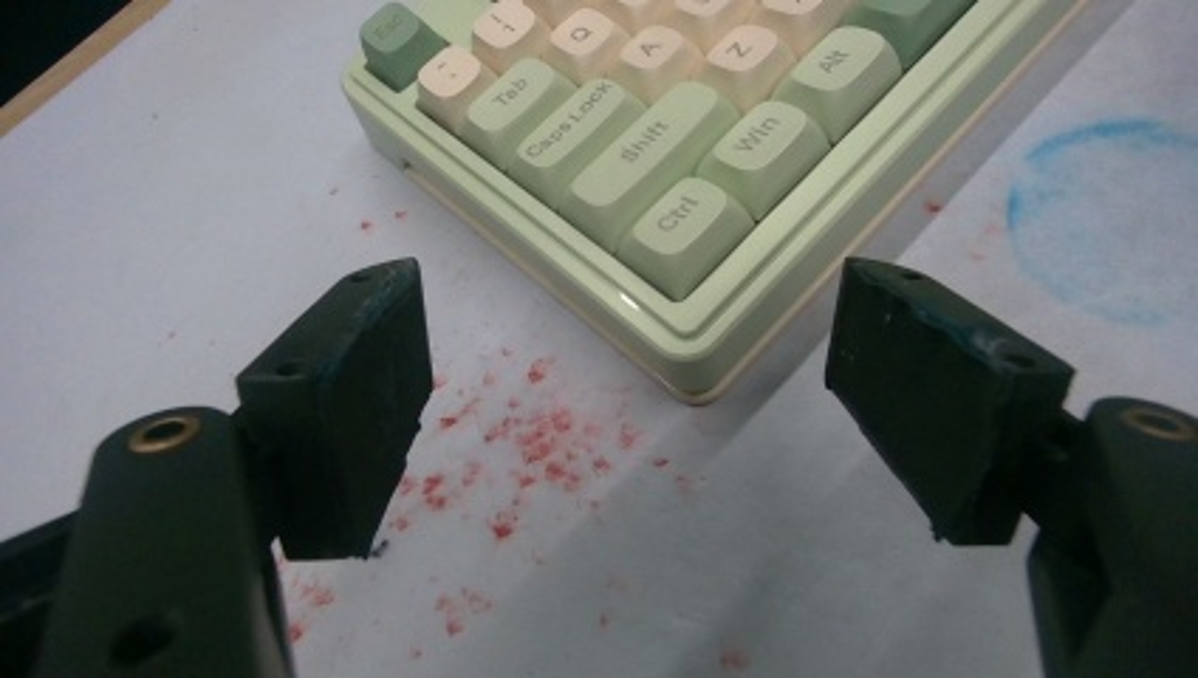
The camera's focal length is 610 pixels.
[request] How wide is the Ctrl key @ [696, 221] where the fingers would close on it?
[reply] About 0.022 m
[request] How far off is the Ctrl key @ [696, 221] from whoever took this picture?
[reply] About 0.117 m
